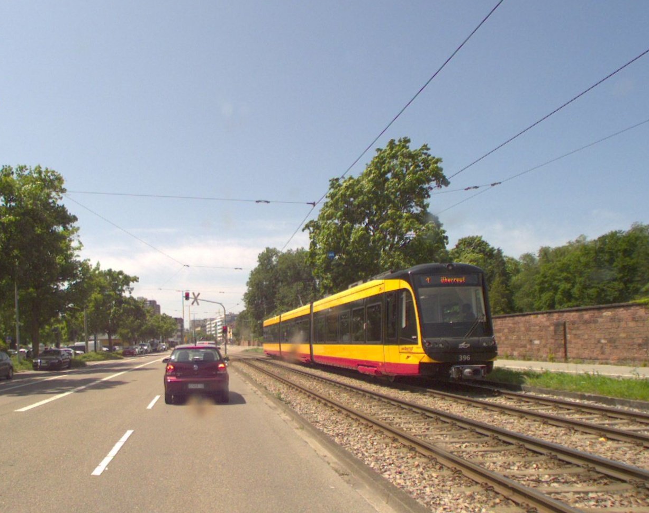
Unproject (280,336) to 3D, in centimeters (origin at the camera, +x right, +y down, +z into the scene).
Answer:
(-341, 570, 3736)

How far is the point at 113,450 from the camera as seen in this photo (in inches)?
251

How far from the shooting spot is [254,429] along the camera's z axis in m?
8.38

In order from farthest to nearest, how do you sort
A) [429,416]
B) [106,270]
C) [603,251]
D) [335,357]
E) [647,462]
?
1. [603,251]
2. [106,270]
3. [335,357]
4. [429,416]
5. [647,462]

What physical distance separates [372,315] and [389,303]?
159cm

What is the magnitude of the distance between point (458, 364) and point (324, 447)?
9.29 m

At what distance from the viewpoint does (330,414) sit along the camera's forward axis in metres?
10.5

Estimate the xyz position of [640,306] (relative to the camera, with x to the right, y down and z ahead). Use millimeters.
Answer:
(9828, 1825, 20012)

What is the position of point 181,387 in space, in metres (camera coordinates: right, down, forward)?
(-3.37, 3.00, 11.42)

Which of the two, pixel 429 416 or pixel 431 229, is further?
pixel 431 229

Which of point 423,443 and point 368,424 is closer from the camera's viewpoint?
point 423,443

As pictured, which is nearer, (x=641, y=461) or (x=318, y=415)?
(x=641, y=461)

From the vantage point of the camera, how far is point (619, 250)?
8962 cm

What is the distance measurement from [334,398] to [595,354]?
12196 millimetres

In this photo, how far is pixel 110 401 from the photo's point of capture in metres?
11.9

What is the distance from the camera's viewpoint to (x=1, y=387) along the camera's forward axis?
58.4 feet

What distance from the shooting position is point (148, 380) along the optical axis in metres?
19.5

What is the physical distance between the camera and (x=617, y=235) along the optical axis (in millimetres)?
92320

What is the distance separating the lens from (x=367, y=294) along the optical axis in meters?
18.3

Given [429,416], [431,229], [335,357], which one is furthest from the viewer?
[431,229]

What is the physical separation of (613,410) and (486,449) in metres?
4.41

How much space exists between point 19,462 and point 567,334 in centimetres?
2175

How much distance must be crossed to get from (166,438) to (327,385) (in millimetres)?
10531
